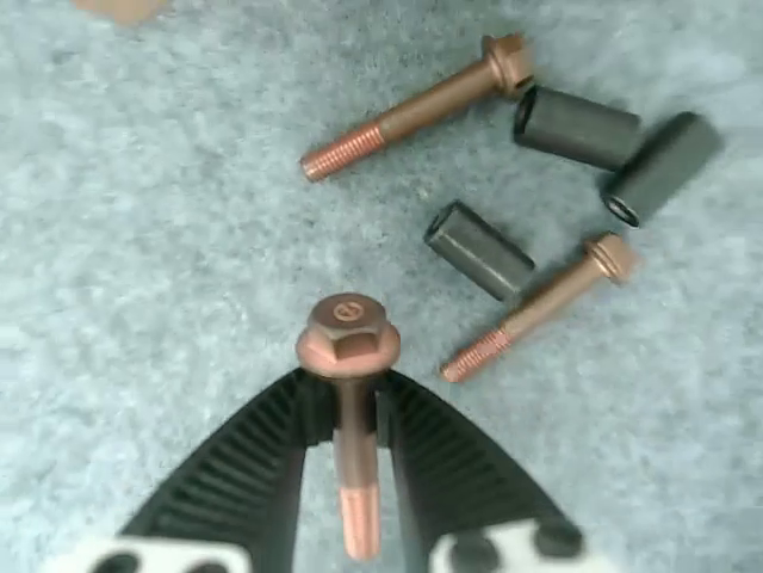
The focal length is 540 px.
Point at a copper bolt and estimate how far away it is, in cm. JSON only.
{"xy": [610, 259], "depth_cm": 17.4}
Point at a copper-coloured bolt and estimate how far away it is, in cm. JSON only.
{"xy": [348, 345], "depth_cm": 11.1}
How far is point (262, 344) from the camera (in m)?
0.193
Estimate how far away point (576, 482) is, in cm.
21.2
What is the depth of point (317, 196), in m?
0.180
